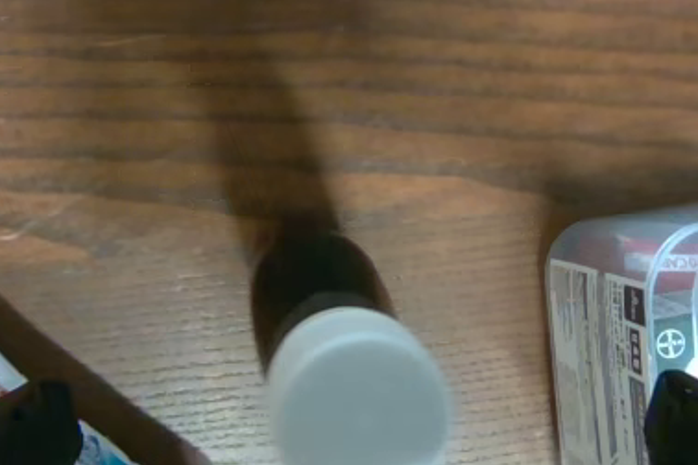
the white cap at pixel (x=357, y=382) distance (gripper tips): 0.6 cm
